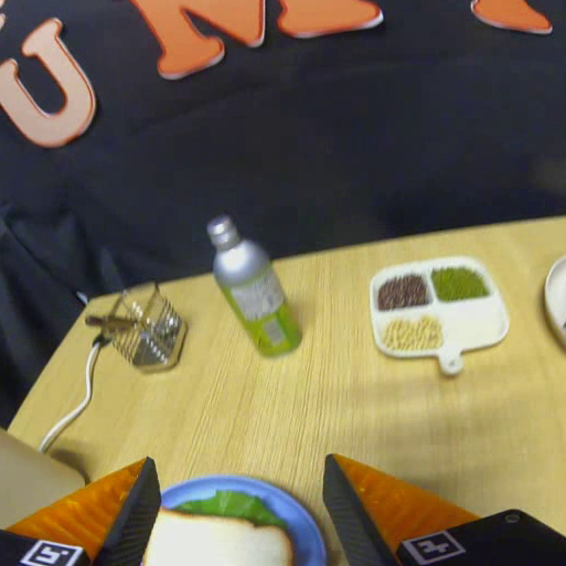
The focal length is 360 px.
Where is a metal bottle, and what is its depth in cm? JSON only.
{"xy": [254, 291], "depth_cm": 36.6}
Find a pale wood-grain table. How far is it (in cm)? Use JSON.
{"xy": [514, 436], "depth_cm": 23.2}
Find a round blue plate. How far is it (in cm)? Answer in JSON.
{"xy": [310, 546], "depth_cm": 22.9}
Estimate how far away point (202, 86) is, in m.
0.455
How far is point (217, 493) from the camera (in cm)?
30.2
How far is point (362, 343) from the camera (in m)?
0.396
